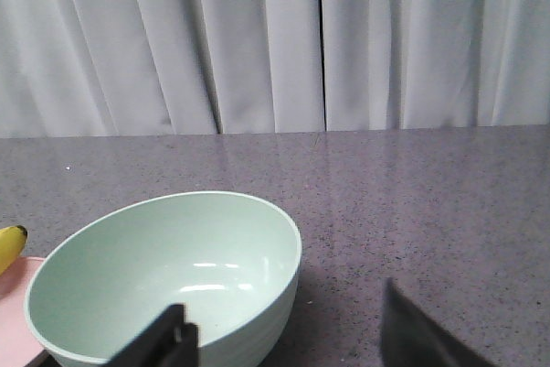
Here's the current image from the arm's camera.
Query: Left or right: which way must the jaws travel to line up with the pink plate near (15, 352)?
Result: left
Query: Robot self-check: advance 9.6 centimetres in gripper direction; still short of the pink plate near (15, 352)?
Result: Yes
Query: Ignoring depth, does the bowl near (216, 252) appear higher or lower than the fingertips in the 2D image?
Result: The bowl near (216, 252) is higher in the 2D image.
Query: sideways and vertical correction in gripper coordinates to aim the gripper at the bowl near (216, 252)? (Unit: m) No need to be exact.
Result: Go 0.06 metres to the left and 0.12 metres down.
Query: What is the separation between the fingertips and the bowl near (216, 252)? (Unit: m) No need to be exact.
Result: My estimate: 0.32 metres.
